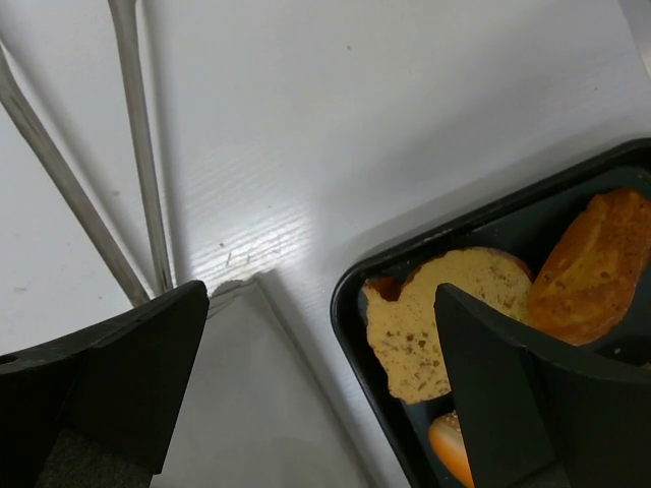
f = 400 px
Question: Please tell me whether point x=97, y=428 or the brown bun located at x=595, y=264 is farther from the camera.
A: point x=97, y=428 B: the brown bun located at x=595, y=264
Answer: B: the brown bun located at x=595, y=264

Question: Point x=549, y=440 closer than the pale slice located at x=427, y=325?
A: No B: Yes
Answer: B: Yes

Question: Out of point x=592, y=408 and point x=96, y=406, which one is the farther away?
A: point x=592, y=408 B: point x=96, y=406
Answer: B: point x=96, y=406

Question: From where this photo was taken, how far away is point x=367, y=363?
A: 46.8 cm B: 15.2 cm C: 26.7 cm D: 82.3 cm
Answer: C: 26.7 cm

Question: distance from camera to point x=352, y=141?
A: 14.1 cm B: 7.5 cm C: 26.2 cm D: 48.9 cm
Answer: C: 26.2 cm

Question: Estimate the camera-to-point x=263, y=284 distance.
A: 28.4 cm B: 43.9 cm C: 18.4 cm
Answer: A: 28.4 cm

